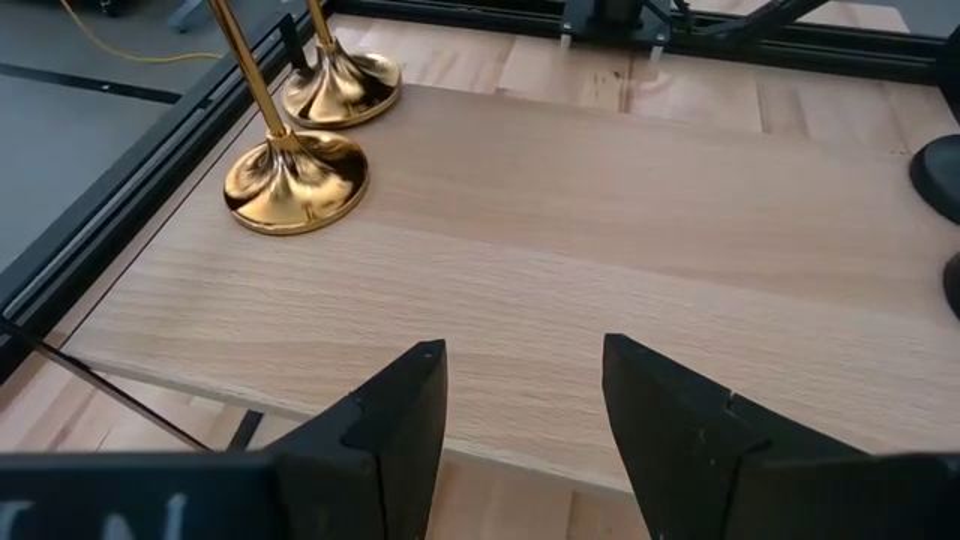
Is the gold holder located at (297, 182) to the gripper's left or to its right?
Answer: left
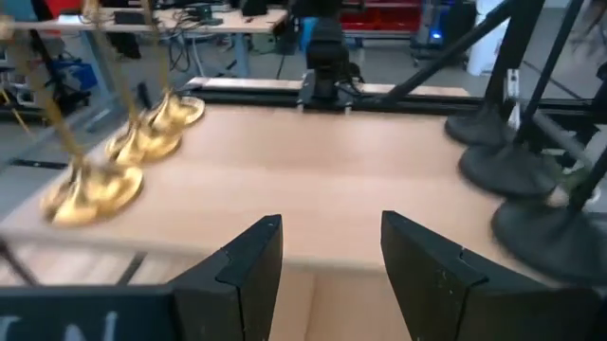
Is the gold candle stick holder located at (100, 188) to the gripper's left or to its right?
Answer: left
